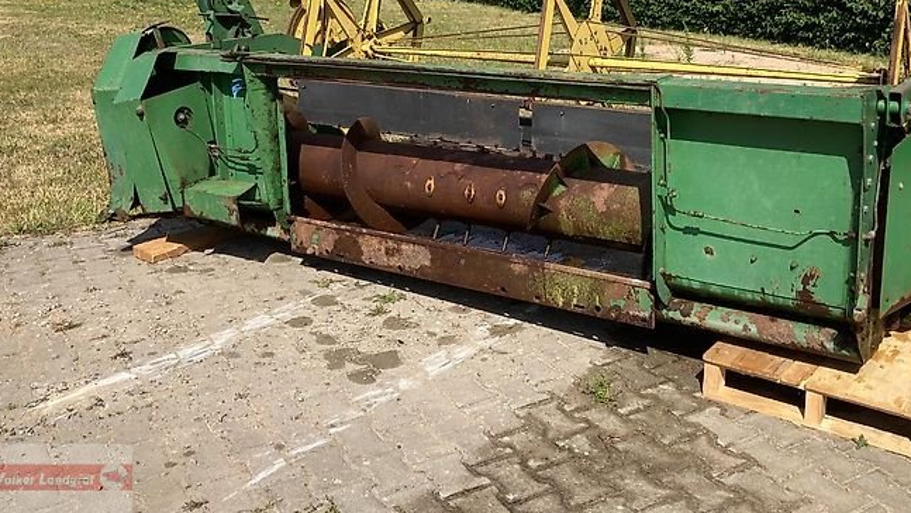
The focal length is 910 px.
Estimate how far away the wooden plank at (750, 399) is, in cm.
339.5
